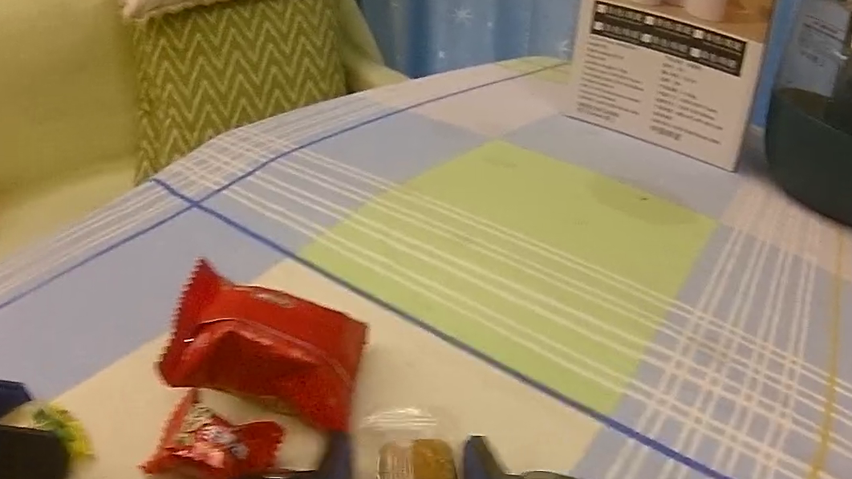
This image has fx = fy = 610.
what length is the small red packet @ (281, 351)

5.7 centimeters

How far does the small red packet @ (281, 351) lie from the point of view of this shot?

17.1 centimeters

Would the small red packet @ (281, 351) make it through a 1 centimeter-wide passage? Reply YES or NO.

NO

